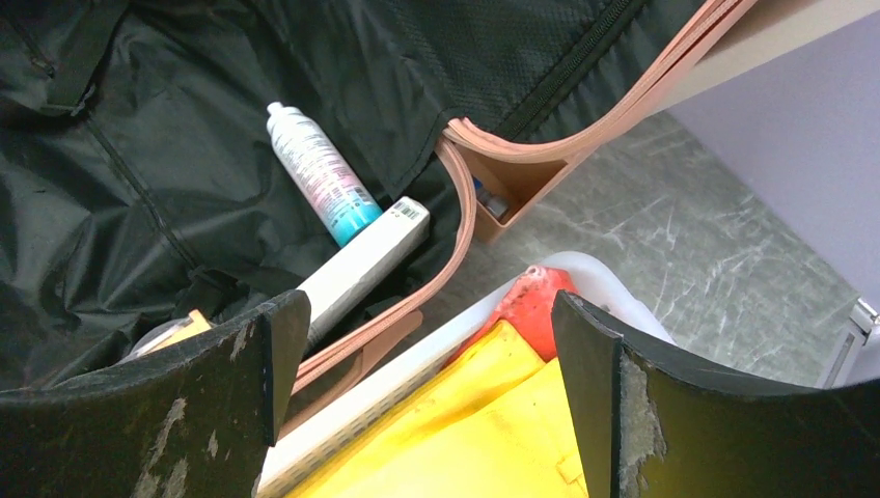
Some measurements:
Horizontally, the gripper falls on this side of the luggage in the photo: right
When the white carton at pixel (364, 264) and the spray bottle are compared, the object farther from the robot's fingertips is the spray bottle.
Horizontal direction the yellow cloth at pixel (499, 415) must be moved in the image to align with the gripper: left.
